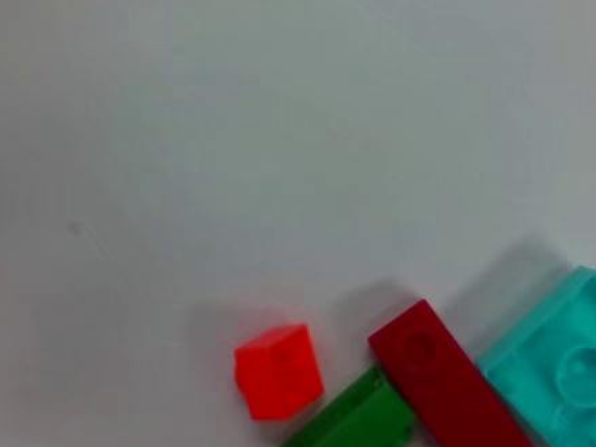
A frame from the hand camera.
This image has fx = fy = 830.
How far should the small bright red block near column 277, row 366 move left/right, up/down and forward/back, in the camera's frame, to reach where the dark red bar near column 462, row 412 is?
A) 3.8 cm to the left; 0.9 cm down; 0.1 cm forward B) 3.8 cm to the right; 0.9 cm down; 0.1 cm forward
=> B) 3.8 cm to the right; 0.9 cm down; 0.1 cm forward
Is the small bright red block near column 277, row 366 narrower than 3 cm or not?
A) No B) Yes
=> B) Yes
